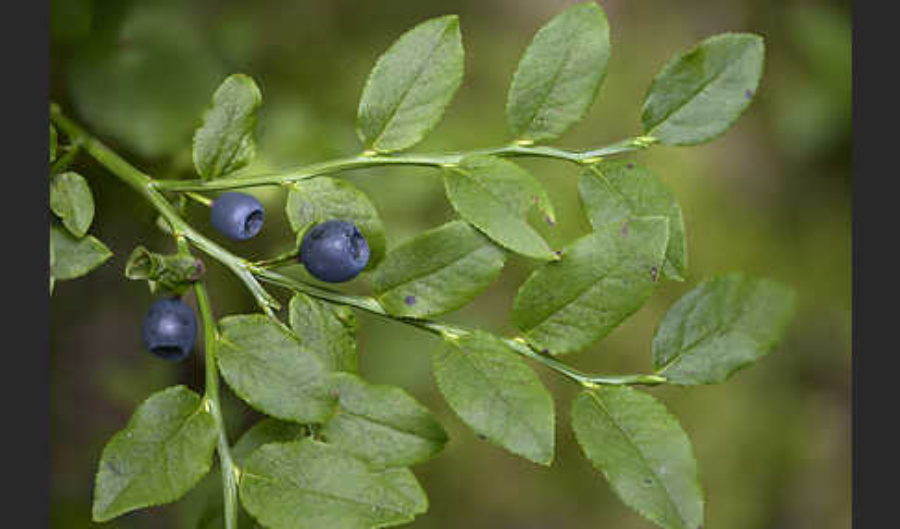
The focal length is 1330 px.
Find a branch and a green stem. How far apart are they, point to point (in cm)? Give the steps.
Branch: at (404, 159), depth ≈ 16.0 cm
Green stem: at (328, 295), depth ≈ 15.8 cm
Difference across the image ≈ 1.8 cm
Depth difference = 16.0 - 15.8 = 0.2 cm
Straight-line distance = √(difference across the image² + depth difference²) = √(1.8² + 0.2²) = 1.8 cm
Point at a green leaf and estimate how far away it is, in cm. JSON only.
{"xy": [591, 285], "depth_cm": 15.4}
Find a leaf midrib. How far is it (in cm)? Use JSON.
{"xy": [412, 86], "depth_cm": 15.8}
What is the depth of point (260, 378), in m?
0.150
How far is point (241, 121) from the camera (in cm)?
15.9
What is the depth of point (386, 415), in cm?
15.6
